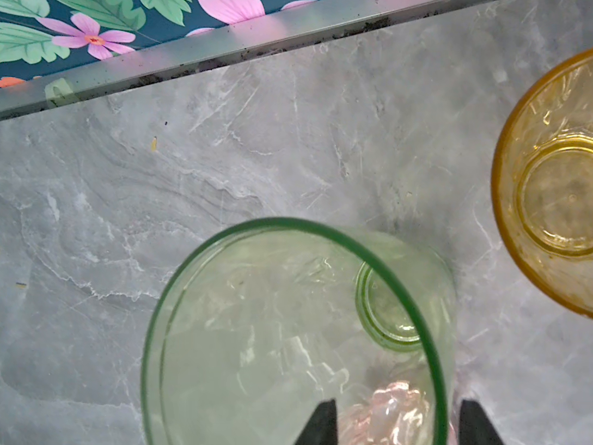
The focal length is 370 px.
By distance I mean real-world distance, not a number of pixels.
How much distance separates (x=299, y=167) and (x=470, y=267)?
126mm

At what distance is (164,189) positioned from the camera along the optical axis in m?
0.31

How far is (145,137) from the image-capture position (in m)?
0.32

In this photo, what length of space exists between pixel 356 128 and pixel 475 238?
0.10 meters

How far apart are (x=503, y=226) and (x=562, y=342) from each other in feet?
0.38

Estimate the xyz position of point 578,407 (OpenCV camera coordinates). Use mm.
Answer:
(149, 94, 168)

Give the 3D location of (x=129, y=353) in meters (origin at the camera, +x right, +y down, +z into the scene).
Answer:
(-0.119, 0.092, 0.324)

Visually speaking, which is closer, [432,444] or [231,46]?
[432,444]

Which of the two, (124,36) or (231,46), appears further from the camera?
(124,36)

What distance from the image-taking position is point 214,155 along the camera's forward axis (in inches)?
11.30

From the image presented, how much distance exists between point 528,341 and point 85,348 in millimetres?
331

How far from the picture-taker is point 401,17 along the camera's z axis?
0.771ft

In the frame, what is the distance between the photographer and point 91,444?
0.34m

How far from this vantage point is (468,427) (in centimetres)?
7.6

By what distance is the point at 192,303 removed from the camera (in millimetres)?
116

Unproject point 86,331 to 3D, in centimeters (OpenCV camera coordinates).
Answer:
(-15.7, 8.0, 34.6)

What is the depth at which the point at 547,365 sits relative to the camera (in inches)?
6.90

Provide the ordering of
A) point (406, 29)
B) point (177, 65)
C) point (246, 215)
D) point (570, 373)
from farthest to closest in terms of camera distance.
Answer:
point (177, 65) → point (246, 215) → point (406, 29) → point (570, 373)

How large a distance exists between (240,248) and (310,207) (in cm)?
14.3

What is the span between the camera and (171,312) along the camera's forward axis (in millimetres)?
113

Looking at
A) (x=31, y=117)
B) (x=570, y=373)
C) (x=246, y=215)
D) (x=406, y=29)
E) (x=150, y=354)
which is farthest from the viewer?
(x=31, y=117)

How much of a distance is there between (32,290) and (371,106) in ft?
1.05

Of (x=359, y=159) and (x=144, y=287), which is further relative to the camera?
(x=144, y=287)
